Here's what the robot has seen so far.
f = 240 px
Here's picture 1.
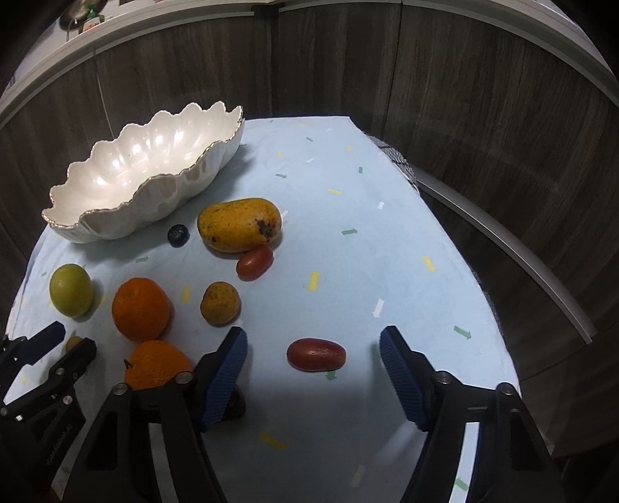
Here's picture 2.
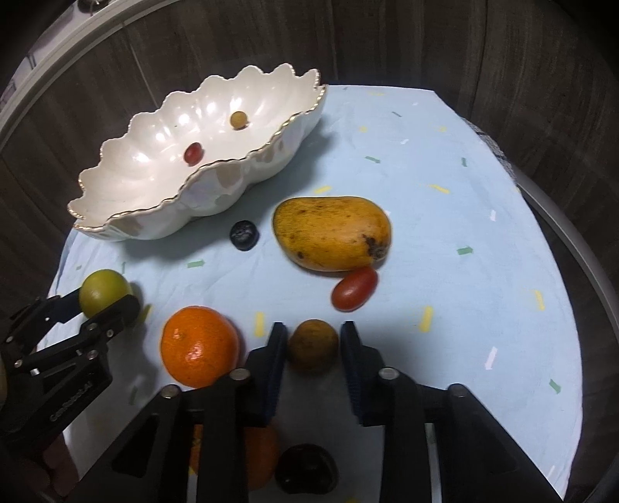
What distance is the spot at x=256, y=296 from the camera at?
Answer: around 0.14 m
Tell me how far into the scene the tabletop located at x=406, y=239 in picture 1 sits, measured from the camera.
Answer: around 0.19 m
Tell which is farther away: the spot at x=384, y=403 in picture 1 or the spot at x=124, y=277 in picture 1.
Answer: the spot at x=124, y=277 in picture 1
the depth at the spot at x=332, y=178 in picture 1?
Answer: around 0.25 m
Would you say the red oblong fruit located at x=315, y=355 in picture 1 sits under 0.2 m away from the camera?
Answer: yes
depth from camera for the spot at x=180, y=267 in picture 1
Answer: around 0.18 m
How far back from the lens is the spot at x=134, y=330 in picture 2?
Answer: around 0.14 m
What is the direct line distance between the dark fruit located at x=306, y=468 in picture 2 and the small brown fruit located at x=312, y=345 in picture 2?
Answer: around 0.06 m
